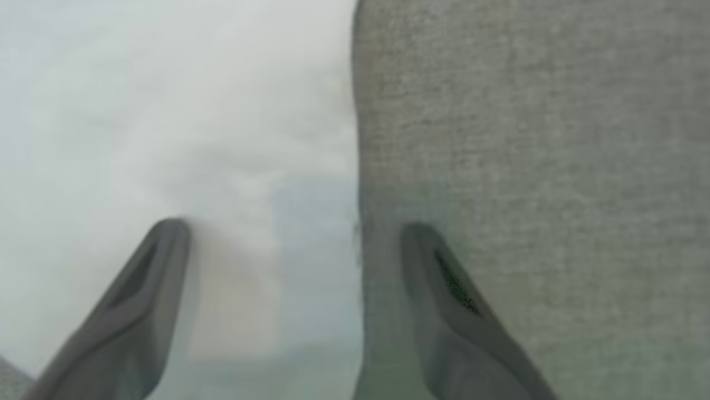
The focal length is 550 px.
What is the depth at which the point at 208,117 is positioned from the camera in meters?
0.098

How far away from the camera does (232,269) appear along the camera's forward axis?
0.105 m

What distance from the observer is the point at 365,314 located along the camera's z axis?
107 mm

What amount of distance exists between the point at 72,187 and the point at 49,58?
25 millimetres

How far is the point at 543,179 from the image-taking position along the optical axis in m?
0.097

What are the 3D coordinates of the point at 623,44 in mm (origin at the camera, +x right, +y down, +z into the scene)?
(44, -26, 94)

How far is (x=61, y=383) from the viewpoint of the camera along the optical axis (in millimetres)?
66

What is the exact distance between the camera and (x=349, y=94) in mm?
98

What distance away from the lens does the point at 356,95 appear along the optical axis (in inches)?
3.84

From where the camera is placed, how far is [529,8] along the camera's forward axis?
0.094 metres

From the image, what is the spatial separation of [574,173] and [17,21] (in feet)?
0.341

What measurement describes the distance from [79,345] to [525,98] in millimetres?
80

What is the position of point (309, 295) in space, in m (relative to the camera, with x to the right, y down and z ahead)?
(-0.009, 0.018, 0.105)

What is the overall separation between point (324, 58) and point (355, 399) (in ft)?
0.222

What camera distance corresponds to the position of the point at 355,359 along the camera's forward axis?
4.27 inches

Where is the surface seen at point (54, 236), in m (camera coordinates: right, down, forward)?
(-0.060, 0.007, 0.104)

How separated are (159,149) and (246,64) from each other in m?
0.023

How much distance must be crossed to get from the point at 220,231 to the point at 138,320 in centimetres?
2.9
